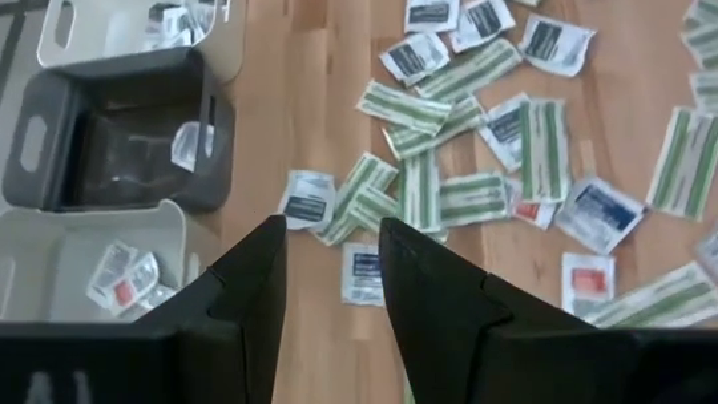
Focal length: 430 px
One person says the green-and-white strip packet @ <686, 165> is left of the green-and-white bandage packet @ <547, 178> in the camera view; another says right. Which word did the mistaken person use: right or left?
left

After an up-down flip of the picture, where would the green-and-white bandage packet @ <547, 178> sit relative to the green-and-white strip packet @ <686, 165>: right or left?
left

